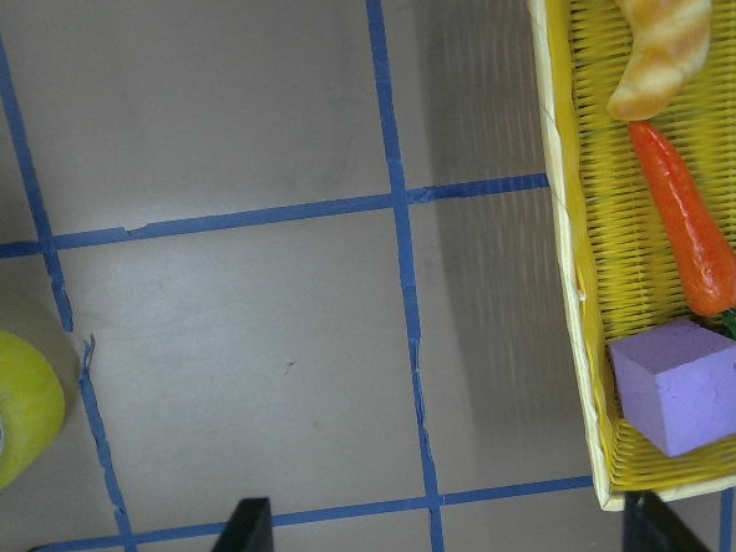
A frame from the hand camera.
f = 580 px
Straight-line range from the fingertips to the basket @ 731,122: 14in.
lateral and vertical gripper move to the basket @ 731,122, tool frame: 8in right, 6in up.
